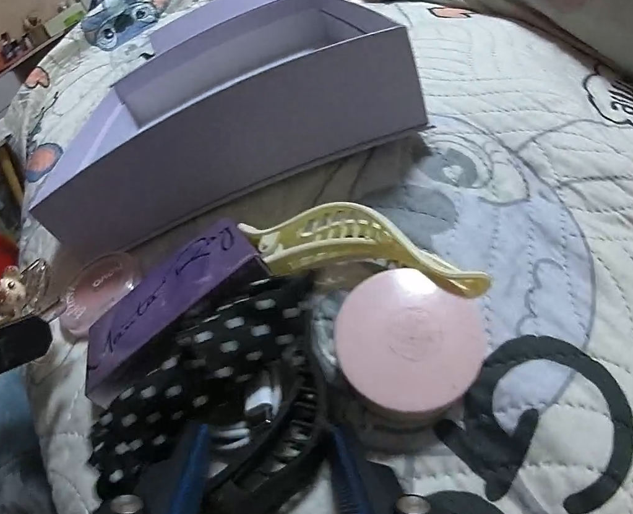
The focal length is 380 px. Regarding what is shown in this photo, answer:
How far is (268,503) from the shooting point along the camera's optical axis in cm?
9.7

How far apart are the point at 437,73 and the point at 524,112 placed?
0.071m

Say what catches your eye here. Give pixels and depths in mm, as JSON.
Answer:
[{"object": "polka-dot bow", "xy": [205, 367], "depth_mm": 109}]

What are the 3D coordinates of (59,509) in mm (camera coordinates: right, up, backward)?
(-113, -107, -112)

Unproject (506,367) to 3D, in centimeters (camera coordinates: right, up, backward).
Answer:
(6.9, -3.6, -12.0)

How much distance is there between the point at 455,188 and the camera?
179 millimetres

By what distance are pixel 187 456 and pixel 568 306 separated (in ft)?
0.483

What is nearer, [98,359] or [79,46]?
[98,359]

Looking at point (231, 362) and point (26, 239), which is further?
point (26, 239)

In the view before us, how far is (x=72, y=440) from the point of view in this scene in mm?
127

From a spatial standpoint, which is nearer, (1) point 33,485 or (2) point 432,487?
(2) point 432,487

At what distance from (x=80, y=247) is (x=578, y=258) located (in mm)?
263

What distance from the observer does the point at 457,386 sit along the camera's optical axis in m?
0.105

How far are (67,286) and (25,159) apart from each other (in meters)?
0.540

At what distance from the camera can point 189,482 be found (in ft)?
0.256

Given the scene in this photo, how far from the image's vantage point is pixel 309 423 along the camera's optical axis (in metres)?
0.108

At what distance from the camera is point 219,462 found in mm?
106

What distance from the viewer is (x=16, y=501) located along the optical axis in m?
0.135
